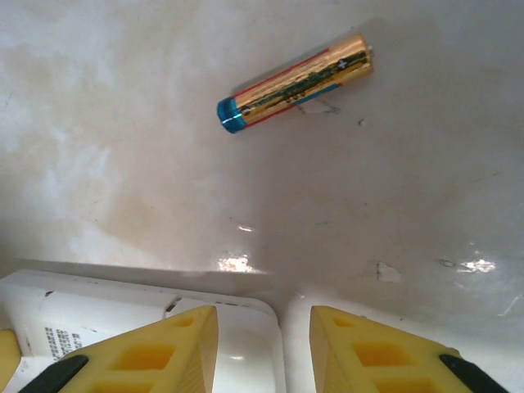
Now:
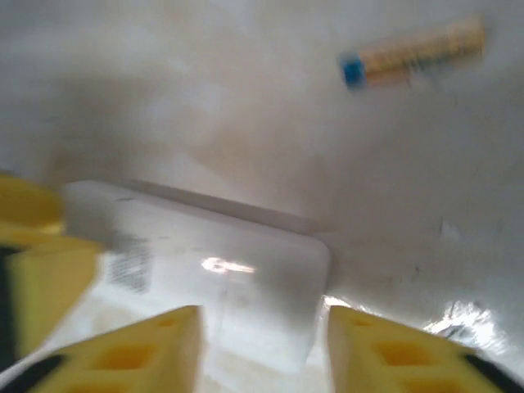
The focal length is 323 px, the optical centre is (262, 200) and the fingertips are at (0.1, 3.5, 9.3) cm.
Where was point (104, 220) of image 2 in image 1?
[31, 319]
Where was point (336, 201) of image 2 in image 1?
[260, 256]
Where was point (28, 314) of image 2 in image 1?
out of view
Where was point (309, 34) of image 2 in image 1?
[180, 75]
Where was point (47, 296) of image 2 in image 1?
out of view
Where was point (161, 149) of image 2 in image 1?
[67, 225]
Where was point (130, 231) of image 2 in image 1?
[57, 328]
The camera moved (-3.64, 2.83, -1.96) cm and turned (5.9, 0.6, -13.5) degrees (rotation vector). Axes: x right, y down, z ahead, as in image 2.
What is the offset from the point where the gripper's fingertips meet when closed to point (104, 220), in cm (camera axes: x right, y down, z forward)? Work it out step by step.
Same point in image 1: (31, 319)
Lens distortion: small
With the camera's turn undone = (31, 319) rotated by (-5.9, -0.6, 13.5) degrees = (-9, 298)
Shift in x = -9 − 104 = -113 px
Pixels from centre = -9 − 262 = -271 px
Depth = (focal length × move right − pixels from centre × move ahead) / shift = (323 × (-3.64) − (-271) × (-1.96)) / (-113) = (-1175.72 − 531.16) / (-113) = -1706.88 / (-113) = 15.1 cm
Right of the camera = (x − centre x) × depth / focal length = (104 − 262) × 15.1 / 323 = -7.4 cm
Down from the camera = (y − centre y) × depth / focal length = (220 − 200) × 15.1 / 323 = 0.9 cm
Offset = (right, down, depth) − fingertips = (-7.4, 0.9, 15.1) − (0.1, 3.5, 9.3) = (-7.5, -2.6, 5.8) cm
Between the fingers? no
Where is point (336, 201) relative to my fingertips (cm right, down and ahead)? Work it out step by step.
Same point in image 1: (260, 256)
Lens distortion: small
With the camera's turn undone = (260, 256) rotated by (-5.9, -0.6, 13.5) degrees = (239, 288)
Shift in x = 239 − 336 = -97 px
Pixels from centre = 239 − 262 = -23 px
Depth = (focal length × move right − pixels from centre × move ahead) / shift = (323 × (-3.64) − (-23) × (-1.96)) / (-97) = (-1175.72 − 45.08) / (-97) = -1220.8 / (-97) = 12.6 cm
Right of the camera = (x − centre x) × depth / focal length = (336 − 262) × 12.6 / 323 = 2.9 cm
Down from the camera = (y − centre y) × depth / focal length = (201 − 200) × 12.6 / 323 = 0.0 cm
Offset = (right, down, depth) − fingertips = (2.9, 0.0, 12.6) − (0.1, 3.5, 9.3) = (2.8, -3.5, 3.3) cm
Between the fingers? no
